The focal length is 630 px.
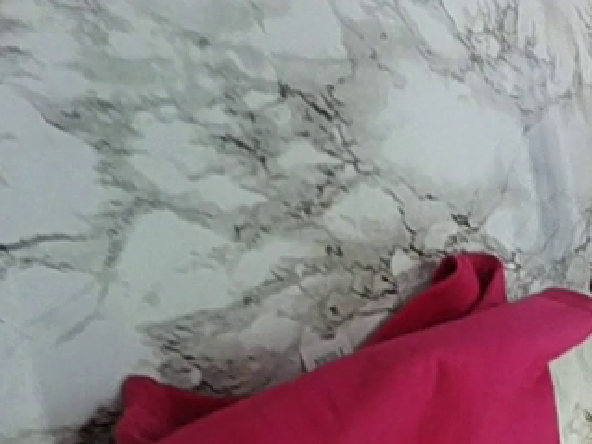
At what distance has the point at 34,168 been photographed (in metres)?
0.155

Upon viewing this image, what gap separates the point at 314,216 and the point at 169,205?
59 mm

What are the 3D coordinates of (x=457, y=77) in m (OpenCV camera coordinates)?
(0.081, -0.073, 0.301)

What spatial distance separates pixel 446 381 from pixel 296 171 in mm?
88

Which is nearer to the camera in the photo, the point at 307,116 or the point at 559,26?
the point at 307,116

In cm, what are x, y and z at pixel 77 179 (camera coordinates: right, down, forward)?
(-5.9, -1.2, 16.3)

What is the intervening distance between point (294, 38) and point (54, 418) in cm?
15.5

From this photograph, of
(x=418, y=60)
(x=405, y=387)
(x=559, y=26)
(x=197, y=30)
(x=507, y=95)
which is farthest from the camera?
(x=559, y=26)

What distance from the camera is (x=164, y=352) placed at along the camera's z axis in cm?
17.5

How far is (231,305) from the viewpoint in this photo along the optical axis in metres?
0.194

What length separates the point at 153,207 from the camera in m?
0.179

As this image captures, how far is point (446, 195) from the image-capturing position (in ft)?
0.923

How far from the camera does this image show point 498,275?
10.61 inches

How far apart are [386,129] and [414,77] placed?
0.121 feet

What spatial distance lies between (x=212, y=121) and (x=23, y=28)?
0.067 meters

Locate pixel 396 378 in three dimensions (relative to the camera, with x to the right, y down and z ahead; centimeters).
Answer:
(2.8, 4.3, 16.9)

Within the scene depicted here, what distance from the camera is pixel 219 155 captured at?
197 millimetres

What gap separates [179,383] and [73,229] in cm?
5.5

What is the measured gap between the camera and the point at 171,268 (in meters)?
0.180

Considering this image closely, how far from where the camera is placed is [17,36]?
0.506ft

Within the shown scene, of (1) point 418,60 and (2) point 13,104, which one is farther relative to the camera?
(1) point 418,60

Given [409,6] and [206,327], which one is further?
[409,6]

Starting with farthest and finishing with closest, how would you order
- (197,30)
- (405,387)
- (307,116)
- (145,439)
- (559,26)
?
(559,26) → (307,116) → (197,30) → (405,387) → (145,439)
